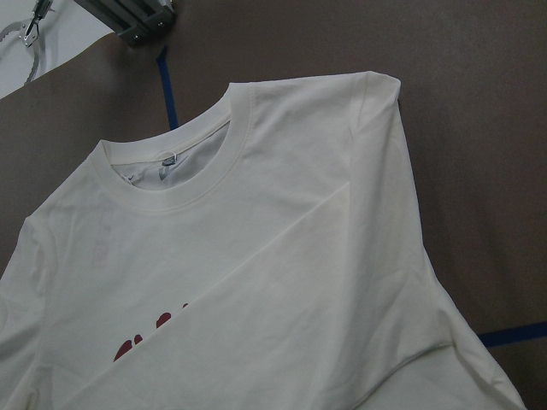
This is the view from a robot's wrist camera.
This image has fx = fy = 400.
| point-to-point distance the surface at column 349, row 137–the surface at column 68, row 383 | 0.378 m. |
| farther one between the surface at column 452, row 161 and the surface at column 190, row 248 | The surface at column 190, row 248. |
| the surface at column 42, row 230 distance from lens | 0.458 m. |
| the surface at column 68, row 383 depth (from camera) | 0.411 m. |
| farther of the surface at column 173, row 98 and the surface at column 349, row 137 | The surface at column 173, row 98. |
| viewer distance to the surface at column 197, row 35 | 0.419 m. |
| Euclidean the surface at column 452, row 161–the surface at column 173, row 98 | 0.281 m. |
